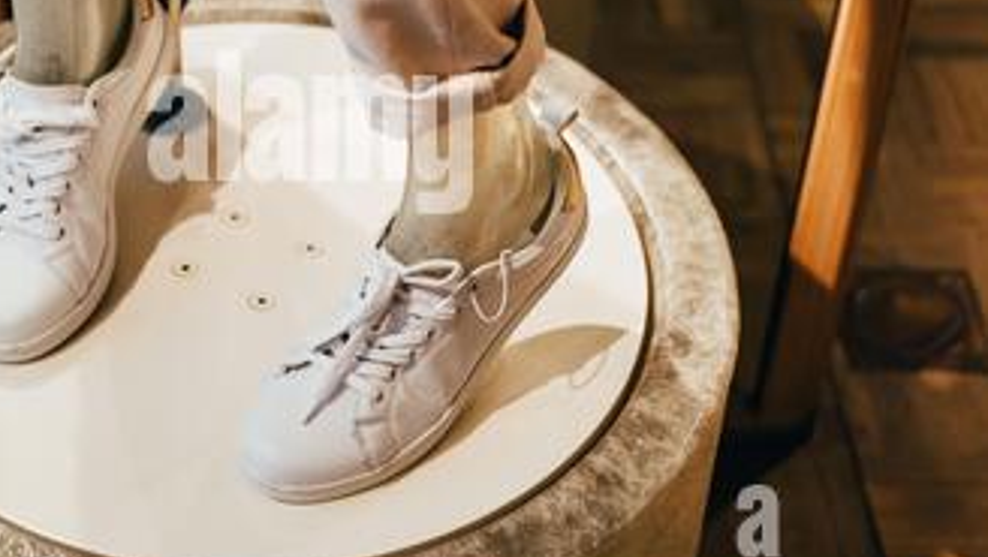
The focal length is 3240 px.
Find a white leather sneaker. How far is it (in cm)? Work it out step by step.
Pixel: (405, 356)
Edges: (263, 489), (582, 188)
Size in pixels = √((582 − 263)² + (489 − 188)²) = 439 px
Real size ≈ 23.5 cm
Depth = focal length × real size ÷ size in pixels = 3240 × 23.5 ÷ 439 = 173.4 cm
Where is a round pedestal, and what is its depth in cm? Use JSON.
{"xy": [209, 341], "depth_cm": 184.2}
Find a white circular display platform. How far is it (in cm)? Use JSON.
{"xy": [215, 350], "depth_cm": 183.7}
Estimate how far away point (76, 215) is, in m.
1.823
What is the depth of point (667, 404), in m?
1.783
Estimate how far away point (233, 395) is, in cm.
181.1
